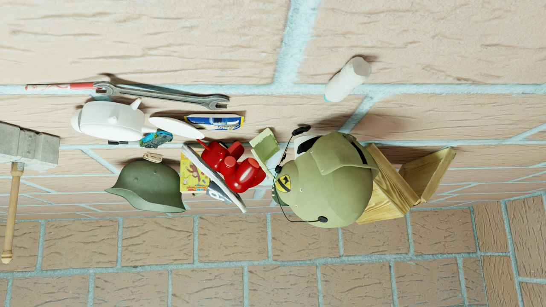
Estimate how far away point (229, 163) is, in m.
1.059
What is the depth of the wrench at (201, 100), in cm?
77.3
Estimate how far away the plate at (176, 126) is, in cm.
93.1
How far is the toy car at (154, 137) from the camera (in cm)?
102.4
